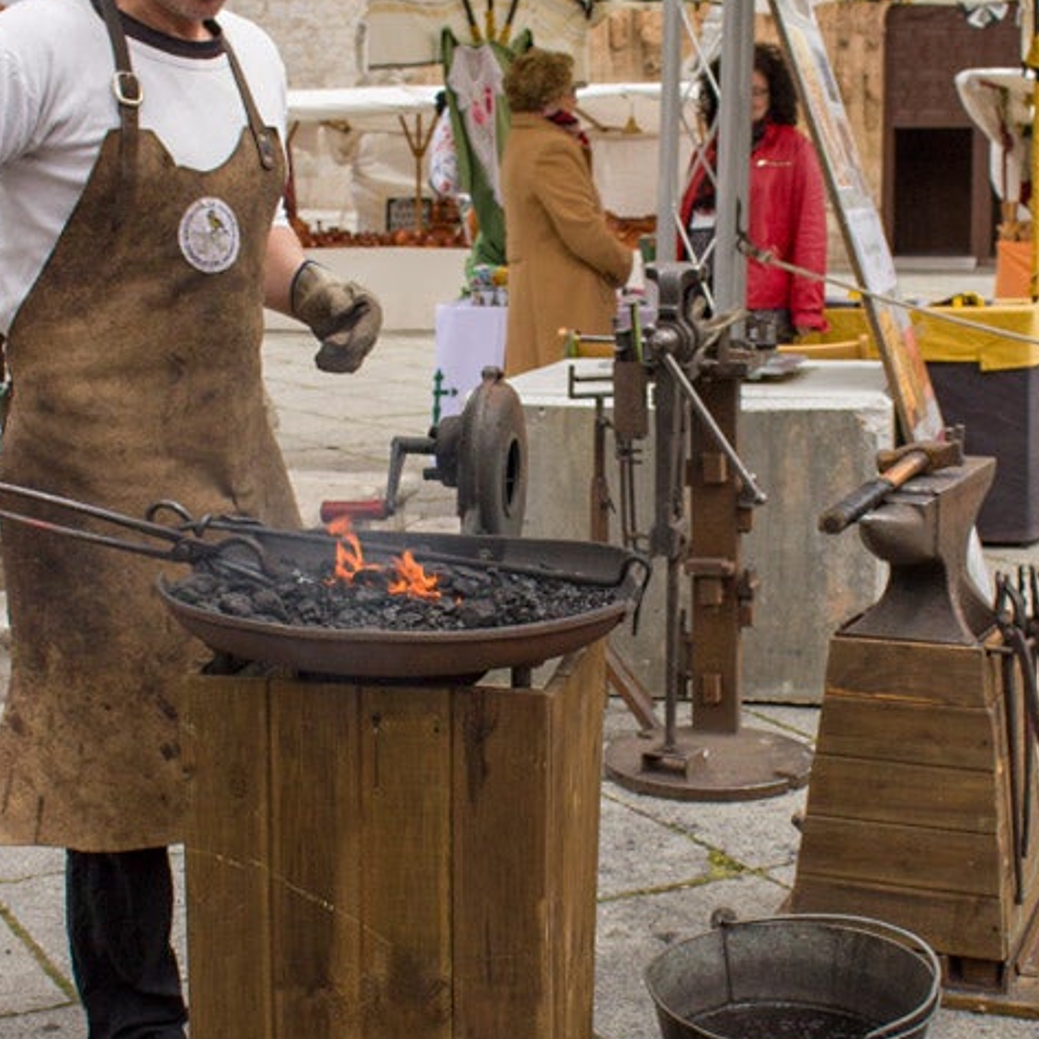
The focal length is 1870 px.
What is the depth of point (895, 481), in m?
3.324
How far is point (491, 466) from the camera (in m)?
2.652
